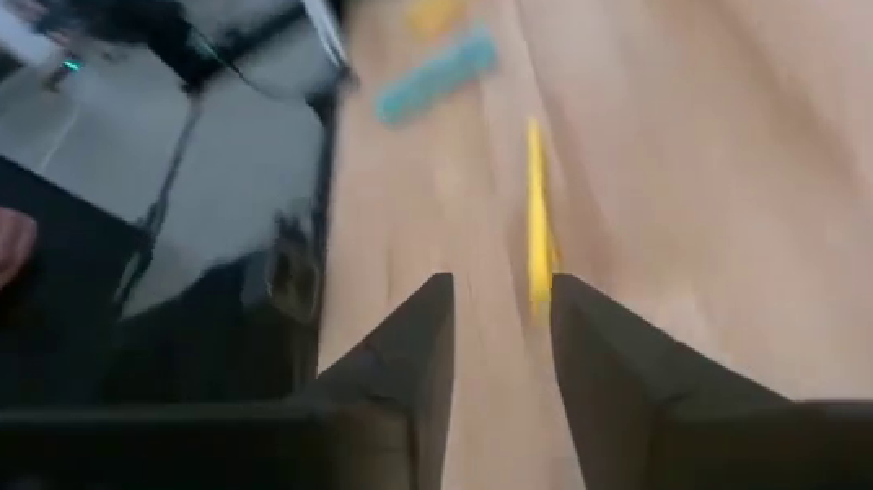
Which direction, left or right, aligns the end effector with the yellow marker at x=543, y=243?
Right.

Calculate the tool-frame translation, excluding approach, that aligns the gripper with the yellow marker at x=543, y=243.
4.1 centimetres right, then 7.6 centimetres down.

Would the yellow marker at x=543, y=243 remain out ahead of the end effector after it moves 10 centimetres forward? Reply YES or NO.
YES.

